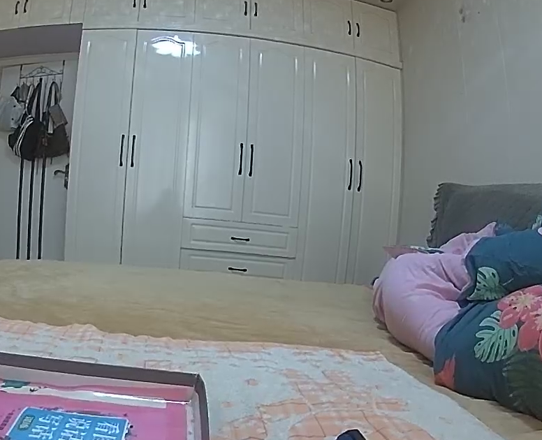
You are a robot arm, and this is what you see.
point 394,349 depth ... 0.95 meters
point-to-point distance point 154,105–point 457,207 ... 2.00 meters
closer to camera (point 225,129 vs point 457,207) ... point 457,207
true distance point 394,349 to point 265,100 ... 2.34 meters
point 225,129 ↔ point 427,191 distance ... 1.42 meters
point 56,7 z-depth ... 2.66 meters
